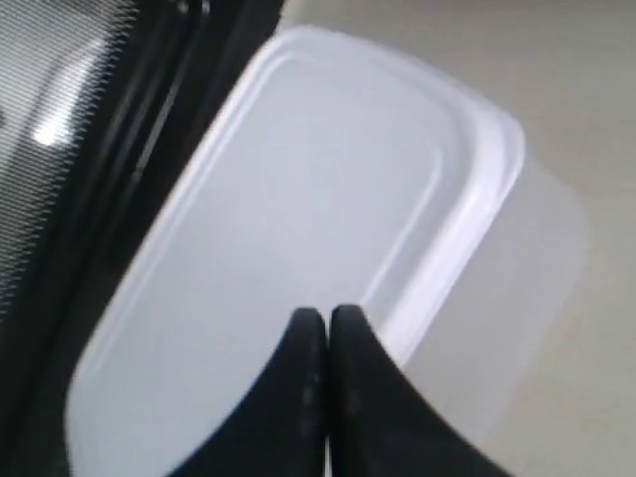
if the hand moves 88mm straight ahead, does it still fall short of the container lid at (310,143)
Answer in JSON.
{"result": true}

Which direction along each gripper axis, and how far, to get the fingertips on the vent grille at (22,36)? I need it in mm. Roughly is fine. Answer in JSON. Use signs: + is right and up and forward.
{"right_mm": -134, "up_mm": 32, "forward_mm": 194}

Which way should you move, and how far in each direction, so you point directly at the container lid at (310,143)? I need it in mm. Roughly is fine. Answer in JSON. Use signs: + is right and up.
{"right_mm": -4, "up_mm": 6}

